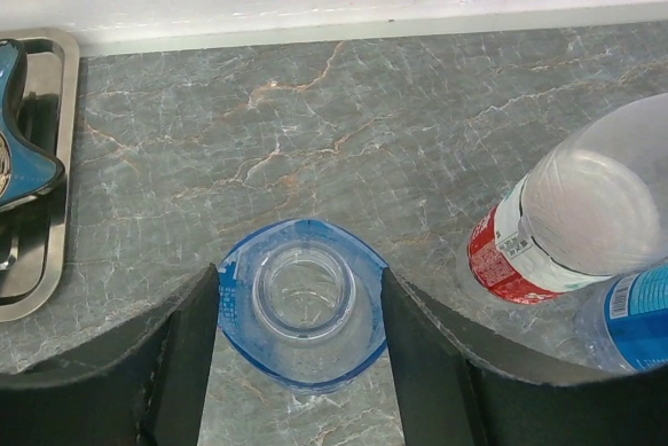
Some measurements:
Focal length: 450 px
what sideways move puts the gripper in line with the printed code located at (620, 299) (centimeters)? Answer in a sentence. I need to move sideways to line up with the printed code located at (620, 299), and the move is 18.9 cm right.
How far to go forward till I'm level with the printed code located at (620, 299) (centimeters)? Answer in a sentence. The remaining forward travel before the fingers are even with the printed code located at (620, 299) is 5.2 cm.
